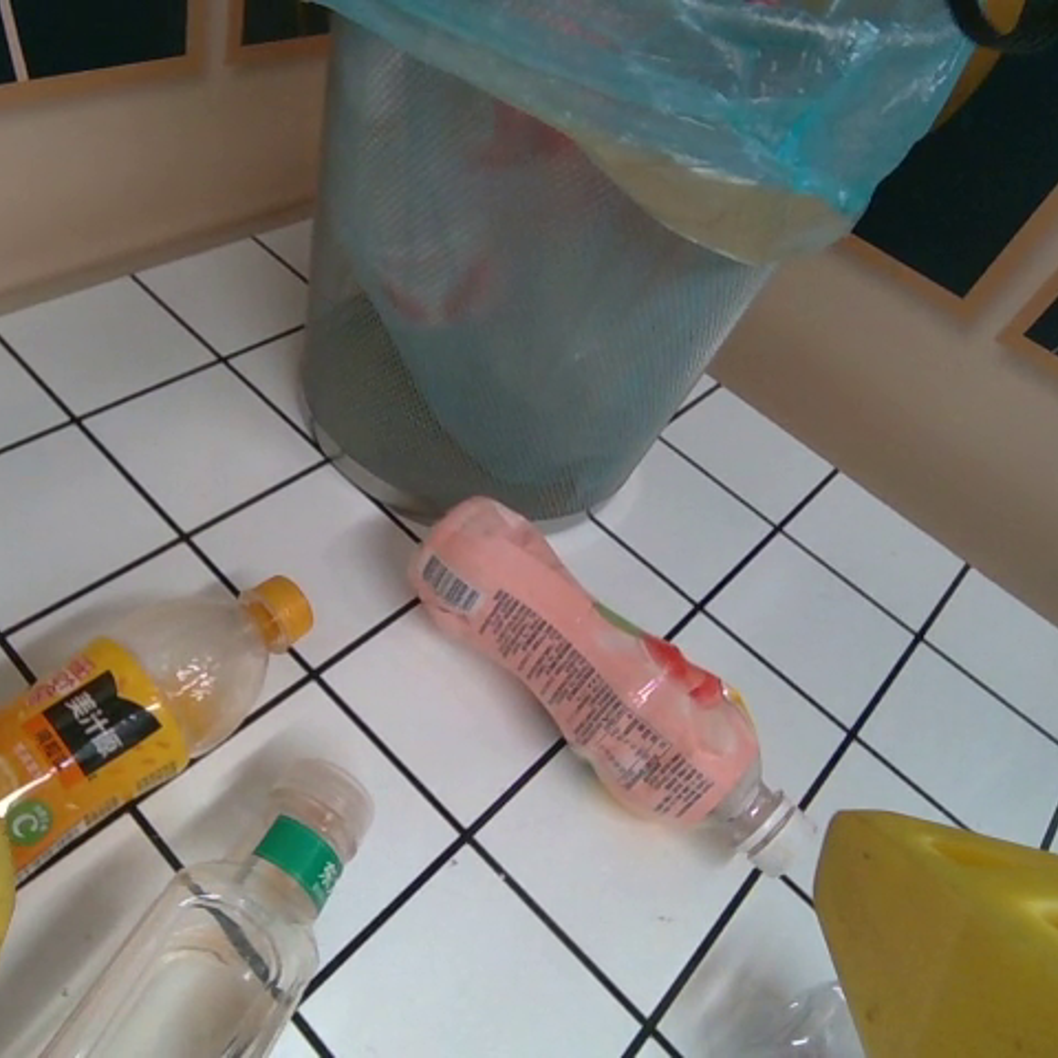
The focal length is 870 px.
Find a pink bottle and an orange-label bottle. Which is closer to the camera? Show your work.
Pink bottle: at (605, 686), depth ≈ 36.8 cm
Orange-label bottle: at (56, 752), depth ≈ 30.1 cm
Comparison: 30.1 < 36.8
Closer to the camera: orange-label bottle
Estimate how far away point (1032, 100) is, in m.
0.494
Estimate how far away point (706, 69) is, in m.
0.255
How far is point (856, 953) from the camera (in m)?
0.087
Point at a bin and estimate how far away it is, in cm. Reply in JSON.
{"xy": [538, 331], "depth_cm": 36.5}
